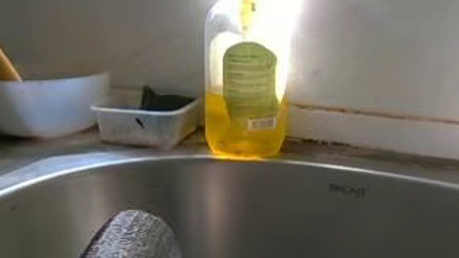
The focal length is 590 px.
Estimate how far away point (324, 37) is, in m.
0.513
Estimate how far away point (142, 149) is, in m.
0.510
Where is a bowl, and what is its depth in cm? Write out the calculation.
Position in the image: (51, 107)
Opposite edges: (35, 80), (36, 136)
Size in the image = sqrt((36 - 35)^2 + (136 - 80)^2) = 56 px
True size ≈ 5.1 cm
Depth = focal length * true size / size in the image = 590 * 5.1 / 56 = 53.7 cm
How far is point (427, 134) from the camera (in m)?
0.502
